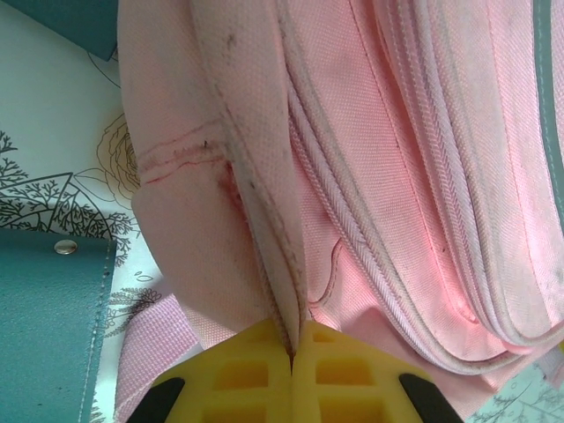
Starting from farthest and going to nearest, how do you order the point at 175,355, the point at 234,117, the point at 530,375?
the point at 530,375, the point at 175,355, the point at 234,117

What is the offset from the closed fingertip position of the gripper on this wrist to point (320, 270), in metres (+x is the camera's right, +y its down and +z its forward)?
(0.010, -0.016, 0.017)

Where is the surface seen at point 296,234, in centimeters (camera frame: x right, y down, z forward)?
(0.3, 0.5, 7.8)

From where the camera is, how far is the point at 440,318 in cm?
13.5

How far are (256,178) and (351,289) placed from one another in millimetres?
64

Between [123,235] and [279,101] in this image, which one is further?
[123,235]

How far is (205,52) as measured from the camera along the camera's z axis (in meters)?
0.070

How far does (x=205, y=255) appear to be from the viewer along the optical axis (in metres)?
0.097

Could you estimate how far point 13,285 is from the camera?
0.106 metres

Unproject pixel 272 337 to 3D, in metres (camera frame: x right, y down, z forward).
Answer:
(-0.003, 0.029, 0.080)

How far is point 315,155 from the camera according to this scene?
9.5 centimetres

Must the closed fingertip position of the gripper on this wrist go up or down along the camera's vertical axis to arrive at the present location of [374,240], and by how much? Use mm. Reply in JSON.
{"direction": "up", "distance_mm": 25}

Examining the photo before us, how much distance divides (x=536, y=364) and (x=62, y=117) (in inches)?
14.84

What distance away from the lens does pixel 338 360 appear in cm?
7.0

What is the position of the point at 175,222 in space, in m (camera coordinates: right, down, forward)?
(-0.031, 0.003, 0.099)

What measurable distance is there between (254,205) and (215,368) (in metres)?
0.035

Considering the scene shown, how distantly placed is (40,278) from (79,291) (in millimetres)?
12

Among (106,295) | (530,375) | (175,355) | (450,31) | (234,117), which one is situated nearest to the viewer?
(234,117)

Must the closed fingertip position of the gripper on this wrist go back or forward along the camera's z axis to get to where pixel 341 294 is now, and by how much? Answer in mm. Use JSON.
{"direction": "forward", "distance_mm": 24}

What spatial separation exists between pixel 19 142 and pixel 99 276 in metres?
0.053

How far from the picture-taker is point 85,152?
124mm

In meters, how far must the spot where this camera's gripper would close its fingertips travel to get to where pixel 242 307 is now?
0.016

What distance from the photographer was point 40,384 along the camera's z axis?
11.6 cm

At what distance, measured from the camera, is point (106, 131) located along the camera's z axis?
4.92 inches

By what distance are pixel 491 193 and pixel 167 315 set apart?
0.437 ft

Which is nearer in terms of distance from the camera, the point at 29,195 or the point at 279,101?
the point at 279,101

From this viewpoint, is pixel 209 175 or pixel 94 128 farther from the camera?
pixel 94 128
